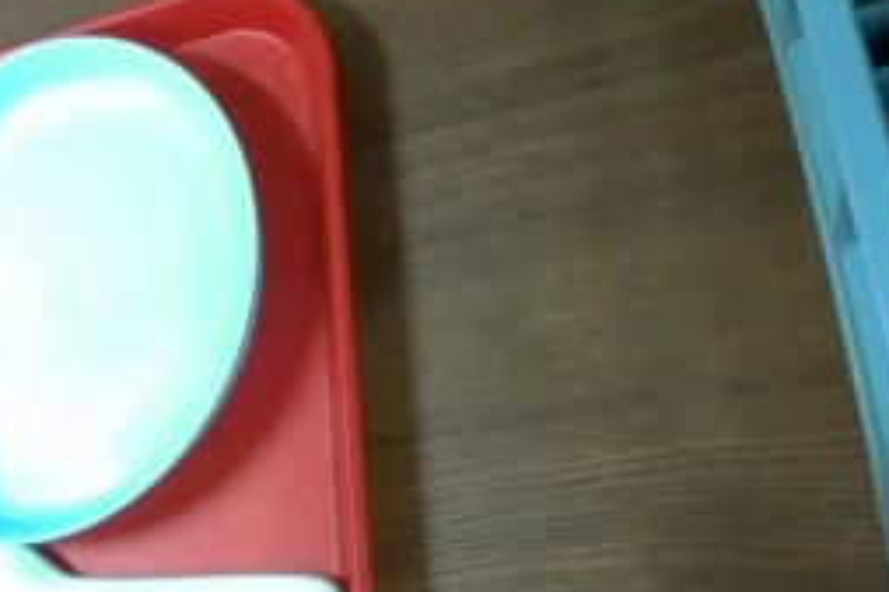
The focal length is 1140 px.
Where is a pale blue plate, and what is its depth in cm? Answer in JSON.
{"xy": [54, 278], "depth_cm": 42.5}
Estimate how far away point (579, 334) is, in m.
0.336
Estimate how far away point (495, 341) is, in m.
0.348
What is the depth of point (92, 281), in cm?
41.7
